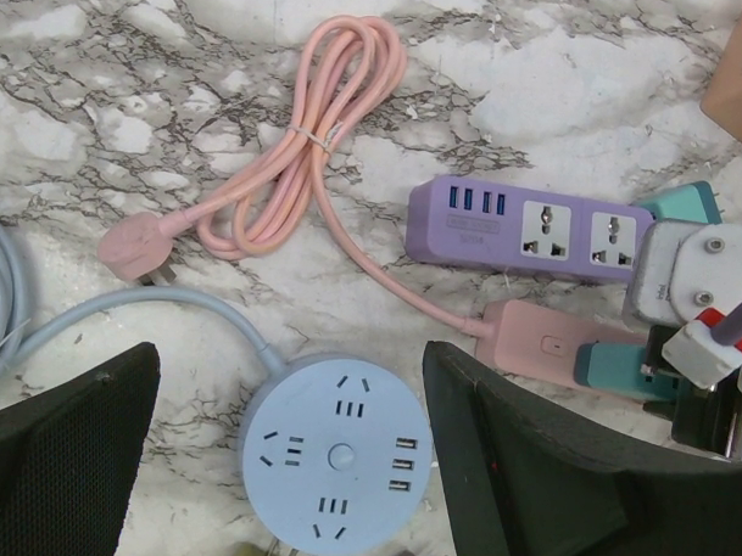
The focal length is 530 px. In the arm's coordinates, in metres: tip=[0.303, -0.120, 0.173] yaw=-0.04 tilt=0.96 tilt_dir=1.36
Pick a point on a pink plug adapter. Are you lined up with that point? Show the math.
Pink plug adapter: pixel (536, 341)
Going straight down, the gripper lands at: (236, 337)
Offset right in the image ≈ 0.179 m
Offset up in the image ≈ -0.004 m
Image right, in the arm's axes = (cos(yaw), sin(yaw)) = (cos(-0.04), sin(-0.04)) = (0.999, -0.040)
Image up, in the arm's axes = (-sin(yaw), cos(yaw)) = (0.040, 0.999)
Move = offset right × image right + offset up × image up = 0.179 × (0.999, -0.040) + (-0.004) × (0.040, 0.999) = (0.179, -0.011) m
Target = tip + move = (0.303, -0.120) + (0.179, -0.011) = (0.482, -0.131) m
Distance to move = √(0.179² + (-0.011)²) = 0.179 m
Lined up (within 0.02 m)? 0.179 ≥ 0.02, so no
